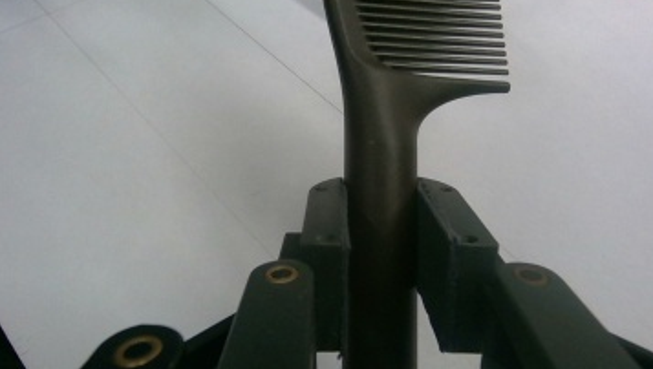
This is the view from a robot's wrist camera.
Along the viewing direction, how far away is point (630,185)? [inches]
9.2 in.

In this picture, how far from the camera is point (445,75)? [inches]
3.5 in.

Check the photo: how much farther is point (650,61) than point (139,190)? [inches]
2.8 in.

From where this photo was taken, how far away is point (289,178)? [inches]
8.9 in.

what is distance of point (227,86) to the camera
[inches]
10.2 in.

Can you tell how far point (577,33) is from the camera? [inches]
11.9 in.

